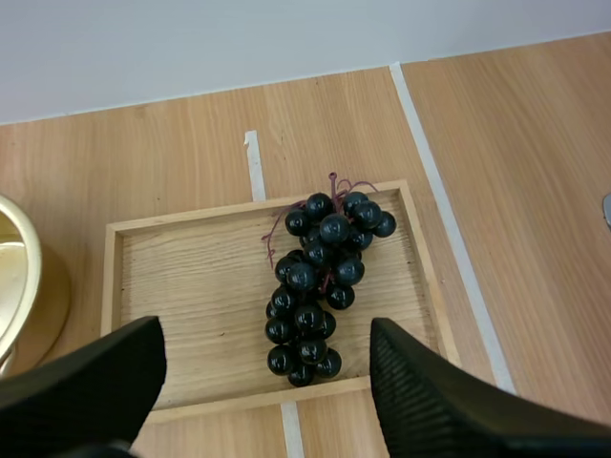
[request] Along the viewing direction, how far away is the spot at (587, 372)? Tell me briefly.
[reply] I'd say 0.281 meters.
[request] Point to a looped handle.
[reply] I don't see any looped handle in this image.
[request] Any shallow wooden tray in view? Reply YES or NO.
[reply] YES
